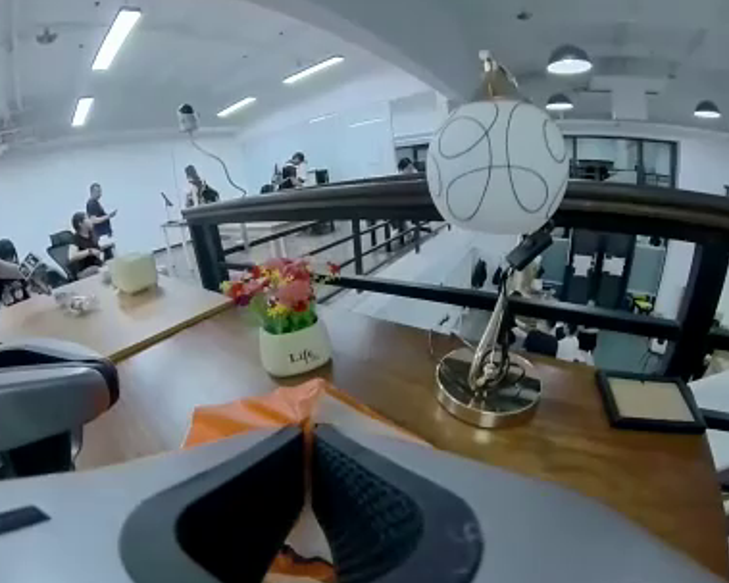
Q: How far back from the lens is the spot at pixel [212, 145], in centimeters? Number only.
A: 491.7
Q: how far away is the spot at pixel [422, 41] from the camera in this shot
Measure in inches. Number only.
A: 95.8
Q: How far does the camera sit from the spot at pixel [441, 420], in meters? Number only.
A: 0.365
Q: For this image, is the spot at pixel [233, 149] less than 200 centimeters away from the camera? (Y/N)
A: N
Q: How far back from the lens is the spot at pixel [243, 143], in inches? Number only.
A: 199.5
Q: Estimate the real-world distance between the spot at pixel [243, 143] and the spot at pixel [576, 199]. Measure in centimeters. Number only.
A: 607.1
